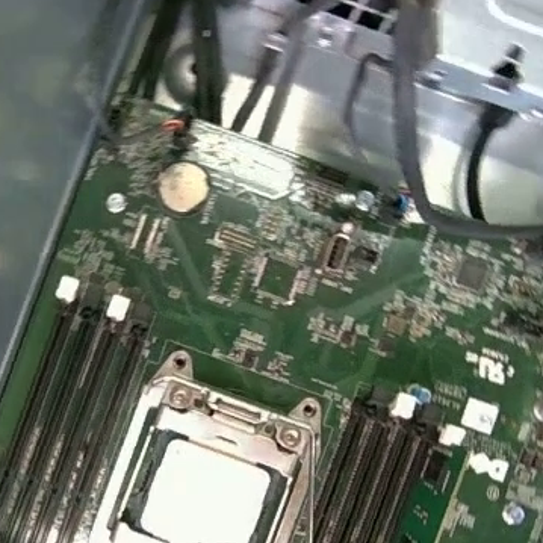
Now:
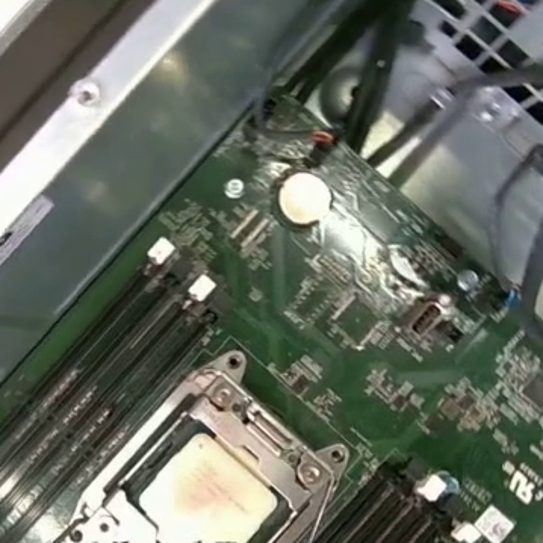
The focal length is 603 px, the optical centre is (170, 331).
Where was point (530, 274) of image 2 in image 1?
[408, 175]
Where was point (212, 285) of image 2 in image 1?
[127, 301]
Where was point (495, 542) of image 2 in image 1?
[487, 430]
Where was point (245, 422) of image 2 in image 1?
[211, 414]
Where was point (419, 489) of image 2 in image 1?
[393, 411]
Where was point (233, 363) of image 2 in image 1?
[179, 364]
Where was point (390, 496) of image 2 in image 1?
[374, 428]
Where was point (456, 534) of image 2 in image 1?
[443, 440]
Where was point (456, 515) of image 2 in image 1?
[438, 421]
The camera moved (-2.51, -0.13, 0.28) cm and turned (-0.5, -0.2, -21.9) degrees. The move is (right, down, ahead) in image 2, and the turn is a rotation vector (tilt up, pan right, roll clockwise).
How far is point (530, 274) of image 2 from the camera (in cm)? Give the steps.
In image 1: (408, 175)
Lens distortion: small
With the camera's turn undone = (408, 175) rotated by (0.5, 0.2, 21.9) degrees = (453, 270)
Parallax in x = 453 - 530 = -77 px
Pixels from centre = 453 - 170 = 283 px
Depth = (focal length * move right - pixels from centre * move ahead) / parallax = (603 * (-2.51) - 283 * 0.28) / (-77) = (-1513.53 - 79.24) / (-77) = -1592.77 / (-77) = 20.7 cm
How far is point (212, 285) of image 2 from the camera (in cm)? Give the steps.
In image 1: (127, 301)
Lens distortion: small
With the camera's turn undone = (127, 301) rotated by (0.5, 0.2, 21.9) degrees = (144, 282)
Parallax in x = 144 - 212 = -68 px
Pixels from centre = 144 - 170 = -26 px
Depth = (focal length * move right - pixels from centre * move ahead) / parallax = (603 * (-2.51) - (-26) * 0.28) / (-68) = (-1513.53 - (-7.28)) / (-68) = -1506.25 / (-68) = 22.2 cm
